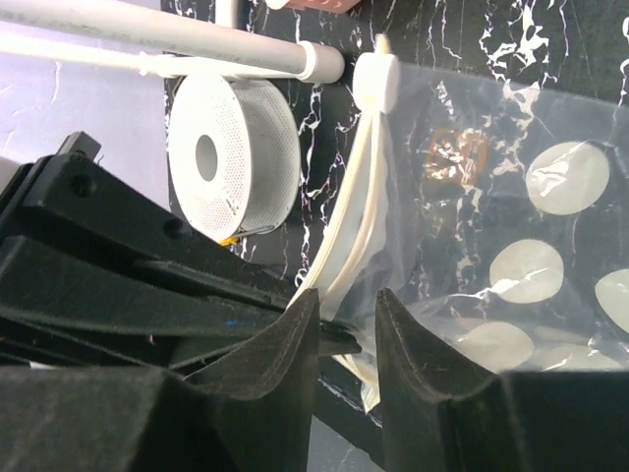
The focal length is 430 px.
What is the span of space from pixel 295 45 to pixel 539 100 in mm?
207

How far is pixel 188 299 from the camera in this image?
15.2cm

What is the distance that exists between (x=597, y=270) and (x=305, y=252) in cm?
31.2

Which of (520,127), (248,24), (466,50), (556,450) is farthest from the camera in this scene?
(248,24)

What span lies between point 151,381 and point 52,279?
0.390 feet

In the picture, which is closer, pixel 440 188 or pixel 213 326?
pixel 213 326

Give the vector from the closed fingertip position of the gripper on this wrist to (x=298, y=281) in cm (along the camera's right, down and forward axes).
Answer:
(-3.0, 3.5, 37.6)

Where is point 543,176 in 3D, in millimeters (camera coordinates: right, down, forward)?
(160, -42, 284)

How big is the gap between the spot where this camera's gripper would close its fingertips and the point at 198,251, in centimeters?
5.8

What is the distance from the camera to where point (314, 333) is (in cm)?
12.7

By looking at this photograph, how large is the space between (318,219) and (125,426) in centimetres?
44.8

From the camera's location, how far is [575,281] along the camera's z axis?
0.276 meters

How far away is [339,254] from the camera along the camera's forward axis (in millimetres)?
160

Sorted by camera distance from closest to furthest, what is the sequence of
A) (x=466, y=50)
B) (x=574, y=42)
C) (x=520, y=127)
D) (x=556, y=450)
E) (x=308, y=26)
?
(x=556, y=450) → (x=574, y=42) → (x=520, y=127) → (x=466, y=50) → (x=308, y=26)

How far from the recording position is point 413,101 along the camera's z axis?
14.00 inches

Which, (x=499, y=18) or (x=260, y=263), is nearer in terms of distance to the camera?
(x=499, y=18)

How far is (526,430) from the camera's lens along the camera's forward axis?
32 millimetres

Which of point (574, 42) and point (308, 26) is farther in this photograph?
point (308, 26)

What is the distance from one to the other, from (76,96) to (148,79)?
11.5cm

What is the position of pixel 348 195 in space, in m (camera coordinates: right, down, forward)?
(0.013, -0.015, 0.161)

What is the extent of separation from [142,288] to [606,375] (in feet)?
0.464

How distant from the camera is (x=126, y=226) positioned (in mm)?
152

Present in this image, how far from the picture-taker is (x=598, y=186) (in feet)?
0.847

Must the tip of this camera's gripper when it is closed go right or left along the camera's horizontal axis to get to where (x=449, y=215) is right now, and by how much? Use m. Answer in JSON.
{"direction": "right", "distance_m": 0.100}

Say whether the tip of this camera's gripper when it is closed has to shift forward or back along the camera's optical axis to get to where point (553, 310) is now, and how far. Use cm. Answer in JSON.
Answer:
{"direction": "forward", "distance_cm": 14.1}

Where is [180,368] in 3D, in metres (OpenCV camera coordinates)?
(-0.055, 0.055, 0.180)

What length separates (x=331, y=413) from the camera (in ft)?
1.676
